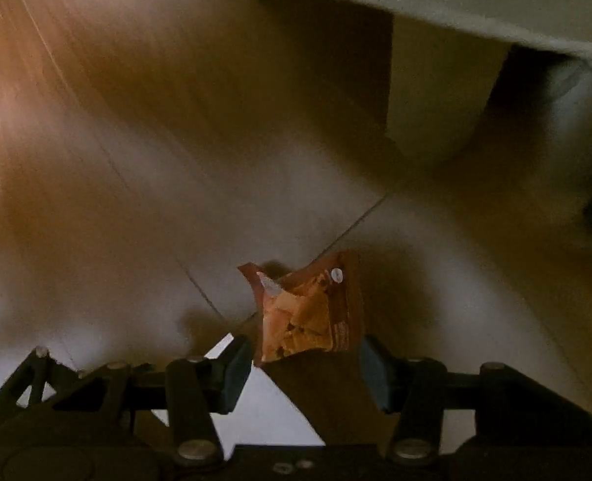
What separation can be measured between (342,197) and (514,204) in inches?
4.29

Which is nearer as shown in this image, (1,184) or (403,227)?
(403,227)

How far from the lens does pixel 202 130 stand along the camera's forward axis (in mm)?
243

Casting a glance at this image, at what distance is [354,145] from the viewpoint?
8.66 inches

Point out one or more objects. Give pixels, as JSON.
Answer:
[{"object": "orange snack wrapper", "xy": [305, 312]}, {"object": "pale furniture leg", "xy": [437, 87]}]

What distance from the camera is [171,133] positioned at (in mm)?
248

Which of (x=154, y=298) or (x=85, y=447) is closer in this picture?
(x=85, y=447)

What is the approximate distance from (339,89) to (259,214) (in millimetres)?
97

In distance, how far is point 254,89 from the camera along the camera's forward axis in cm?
23.6

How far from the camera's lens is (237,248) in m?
0.237

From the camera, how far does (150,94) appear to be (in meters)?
0.254

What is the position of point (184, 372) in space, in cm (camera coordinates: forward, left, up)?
(8.8, 2.9, -3.4)

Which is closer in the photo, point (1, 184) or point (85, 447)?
point (85, 447)

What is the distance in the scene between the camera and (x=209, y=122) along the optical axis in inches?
9.53

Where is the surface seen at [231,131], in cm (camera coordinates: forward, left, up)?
(23.8, 4.4, 7.4)

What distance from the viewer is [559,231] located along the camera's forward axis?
0.615ft

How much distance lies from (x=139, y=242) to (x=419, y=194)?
0.638ft

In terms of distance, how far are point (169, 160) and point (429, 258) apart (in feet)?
0.616
